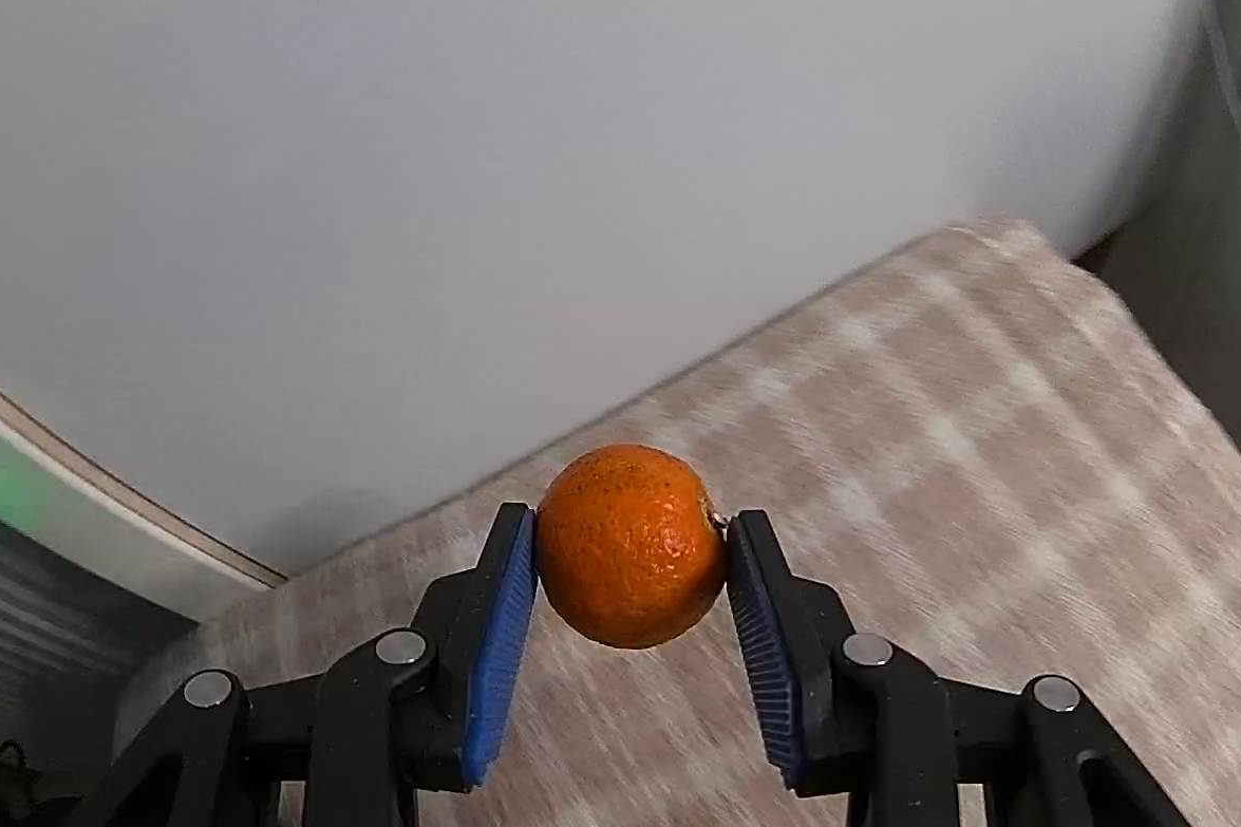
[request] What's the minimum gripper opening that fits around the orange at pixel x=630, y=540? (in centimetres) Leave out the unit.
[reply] 3.3
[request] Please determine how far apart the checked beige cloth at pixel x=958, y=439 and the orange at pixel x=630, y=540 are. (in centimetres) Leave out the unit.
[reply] 13.4
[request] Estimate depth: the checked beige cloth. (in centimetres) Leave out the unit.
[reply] 18.8
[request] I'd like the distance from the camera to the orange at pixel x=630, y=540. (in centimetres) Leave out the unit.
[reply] 10.6
